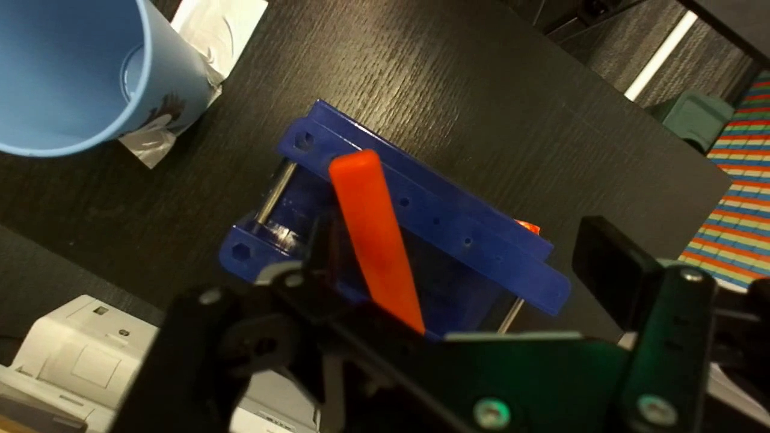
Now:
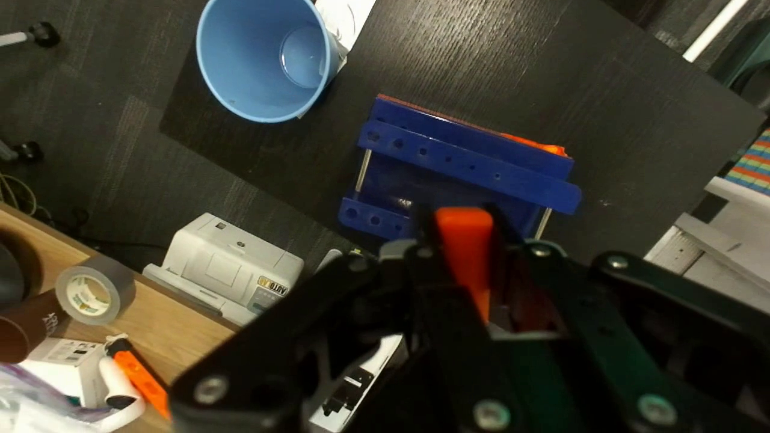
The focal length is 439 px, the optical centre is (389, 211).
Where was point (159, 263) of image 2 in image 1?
[7, 362]
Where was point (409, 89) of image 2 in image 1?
hidden
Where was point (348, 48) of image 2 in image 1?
[223, 74]
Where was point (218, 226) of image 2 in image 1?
[96, 311]
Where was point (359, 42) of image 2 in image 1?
[239, 68]
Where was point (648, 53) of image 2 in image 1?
[601, 101]
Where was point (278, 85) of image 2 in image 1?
[106, 116]
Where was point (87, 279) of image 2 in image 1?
out of view
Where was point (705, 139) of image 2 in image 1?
[670, 204]
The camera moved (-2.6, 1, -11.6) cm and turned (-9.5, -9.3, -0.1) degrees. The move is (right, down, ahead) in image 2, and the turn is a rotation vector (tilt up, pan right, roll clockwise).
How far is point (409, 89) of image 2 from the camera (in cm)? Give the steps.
Same point in image 1: hidden, so can't triangulate
Depth by eye ≈ 41.8 cm
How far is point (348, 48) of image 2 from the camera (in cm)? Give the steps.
Same point in image 1: (223, 74)
Lens distortion: small
Corrected for the turn = (223, 74) rotated by (9.5, 9.3, 0.1) degrees = (293, -2)
Parallax in x = 293 - 348 = -55 px
Pixels from centre = 293 - 389 = -96 px
Depth = (focal length * move right - pixels from centre * move ahead) / parallax = (439 * (-2.6) - (-96) * (-11.6)) / (-55) = (-1141.4 - 1113.6) / (-55) = -2255 / (-55) = 41.0 cm
